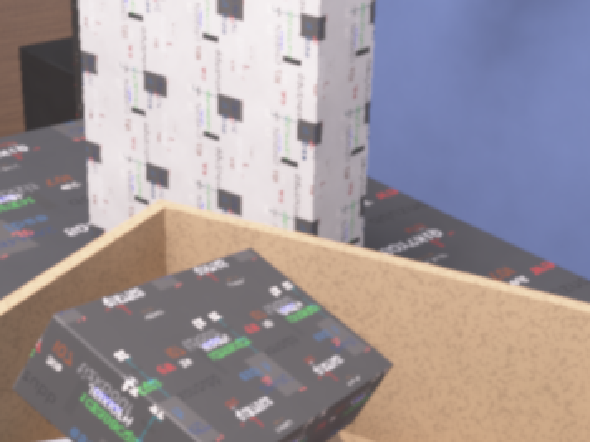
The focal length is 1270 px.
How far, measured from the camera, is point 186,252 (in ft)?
2.44

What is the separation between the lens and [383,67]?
137.5 centimetres

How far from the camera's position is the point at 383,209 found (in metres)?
1.04

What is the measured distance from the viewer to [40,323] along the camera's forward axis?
0.65 metres

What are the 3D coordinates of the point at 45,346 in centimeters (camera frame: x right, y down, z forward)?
(-9.6, 4.9, 49.5)

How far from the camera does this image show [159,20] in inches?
30.71

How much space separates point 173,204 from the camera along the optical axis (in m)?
0.74

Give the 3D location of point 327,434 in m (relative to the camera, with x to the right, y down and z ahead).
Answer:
(0.015, 0.099, 0.585)

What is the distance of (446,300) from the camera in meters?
0.68

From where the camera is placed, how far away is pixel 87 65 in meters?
0.84

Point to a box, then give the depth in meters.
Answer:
[201, 384], 0.504 meters
